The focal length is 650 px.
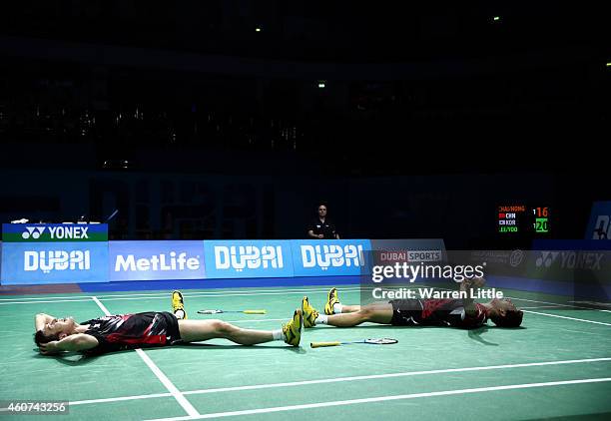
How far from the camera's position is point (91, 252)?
1594 cm

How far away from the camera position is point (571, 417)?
5199 mm

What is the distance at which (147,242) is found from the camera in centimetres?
1656

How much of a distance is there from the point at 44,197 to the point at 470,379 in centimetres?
2217

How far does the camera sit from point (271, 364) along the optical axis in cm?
711

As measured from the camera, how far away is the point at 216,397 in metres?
5.72

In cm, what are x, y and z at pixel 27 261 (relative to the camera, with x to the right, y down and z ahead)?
(-658, 122, 1534)

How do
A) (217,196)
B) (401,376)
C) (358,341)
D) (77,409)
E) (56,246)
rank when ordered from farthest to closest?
(217,196) → (56,246) → (358,341) → (401,376) → (77,409)

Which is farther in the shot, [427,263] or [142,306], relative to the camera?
[427,263]

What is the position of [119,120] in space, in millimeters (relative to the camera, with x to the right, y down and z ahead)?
(-7550, -3664, 26297)

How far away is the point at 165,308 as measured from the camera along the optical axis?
39.0ft

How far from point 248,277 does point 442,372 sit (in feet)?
34.5

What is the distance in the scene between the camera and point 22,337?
873 cm

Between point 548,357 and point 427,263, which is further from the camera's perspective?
point 427,263

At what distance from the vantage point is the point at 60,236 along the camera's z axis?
15.7 m

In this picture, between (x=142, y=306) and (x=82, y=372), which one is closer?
(x=82, y=372)

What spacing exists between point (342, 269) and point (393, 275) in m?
1.41

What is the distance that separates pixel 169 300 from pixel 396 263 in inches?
284

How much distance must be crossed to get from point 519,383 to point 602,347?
8.51ft

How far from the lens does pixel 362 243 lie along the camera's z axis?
60.6 ft

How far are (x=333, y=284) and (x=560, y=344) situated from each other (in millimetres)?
8862

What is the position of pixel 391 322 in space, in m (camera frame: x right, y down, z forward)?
(1.27, 1.65, 9.52)

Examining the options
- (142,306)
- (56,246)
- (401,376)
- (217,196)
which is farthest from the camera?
(217,196)
